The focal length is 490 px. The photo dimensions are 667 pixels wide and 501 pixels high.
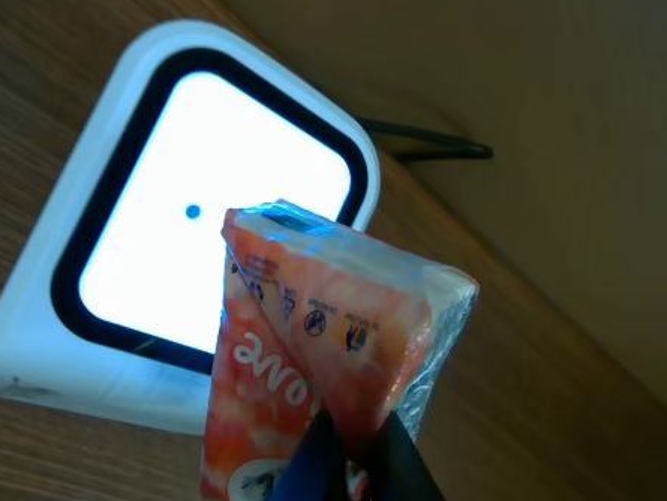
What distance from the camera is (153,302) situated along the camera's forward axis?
5.36 inches

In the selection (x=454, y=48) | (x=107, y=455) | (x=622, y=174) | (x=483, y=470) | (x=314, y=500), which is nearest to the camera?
(x=314, y=500)

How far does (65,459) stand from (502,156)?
23.8 centimetres

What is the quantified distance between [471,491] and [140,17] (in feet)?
1.042

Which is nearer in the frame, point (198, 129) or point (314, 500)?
point (314, 500)

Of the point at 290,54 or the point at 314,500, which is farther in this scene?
the point at 290,54

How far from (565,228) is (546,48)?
0.129 m

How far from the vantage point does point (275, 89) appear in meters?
0.145

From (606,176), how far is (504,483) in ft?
0.701

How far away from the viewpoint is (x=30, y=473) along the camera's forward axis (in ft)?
0.562

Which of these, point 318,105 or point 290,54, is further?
point 290,54

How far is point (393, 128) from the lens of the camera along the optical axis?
0.263 meters

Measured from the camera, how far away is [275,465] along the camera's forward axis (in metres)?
0.103

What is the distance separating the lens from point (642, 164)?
22.1cm

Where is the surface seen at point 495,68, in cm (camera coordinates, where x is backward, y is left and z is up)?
(-21.0, -7.1, 8.0)

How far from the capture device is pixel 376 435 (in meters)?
0.083

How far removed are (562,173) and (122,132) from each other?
0.212m

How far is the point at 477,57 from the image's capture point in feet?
0.688

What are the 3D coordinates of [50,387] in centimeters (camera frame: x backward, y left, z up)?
(-13.3, 7.5, -3.7)

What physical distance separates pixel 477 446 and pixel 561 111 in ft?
0.695

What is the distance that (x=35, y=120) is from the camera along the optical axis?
18.6 cm

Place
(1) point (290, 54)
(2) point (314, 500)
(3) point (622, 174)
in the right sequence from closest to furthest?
(2) point (314, 500) → (3) point (622, 174) → (1) point (290, 54)

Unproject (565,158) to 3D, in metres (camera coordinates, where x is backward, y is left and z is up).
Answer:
(-0.239, -0.117, 0.046)
